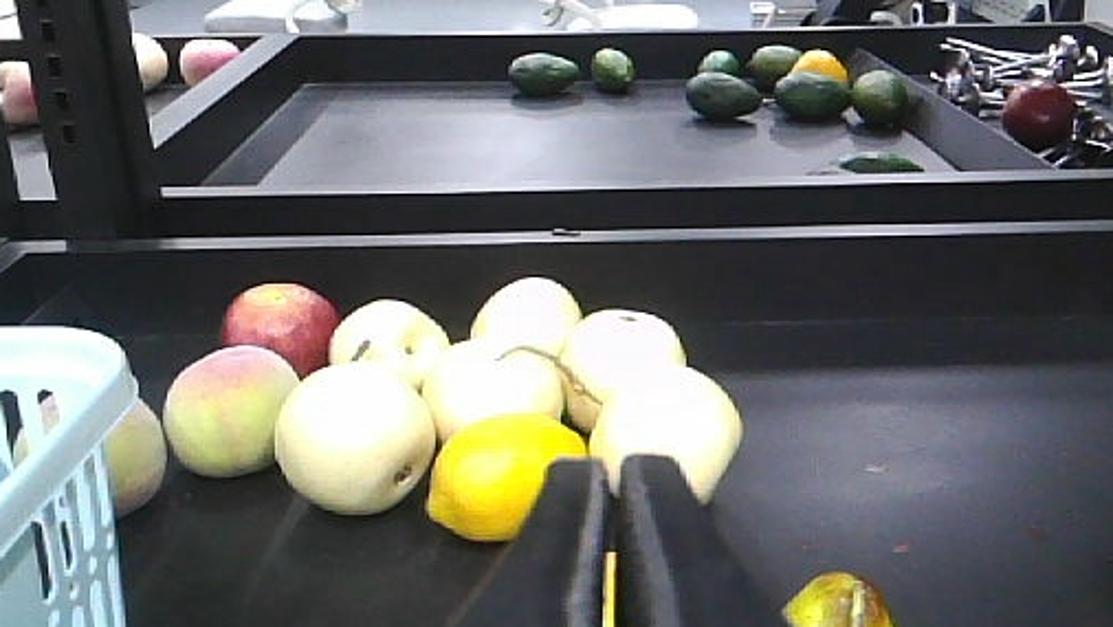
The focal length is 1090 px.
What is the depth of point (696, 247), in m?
0.821
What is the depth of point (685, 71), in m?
1.600
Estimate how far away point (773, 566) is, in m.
0.568
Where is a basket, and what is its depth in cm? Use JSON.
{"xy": [16, 612], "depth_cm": 39.4}
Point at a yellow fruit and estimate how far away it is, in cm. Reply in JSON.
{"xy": [489, 469], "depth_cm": 56.5}
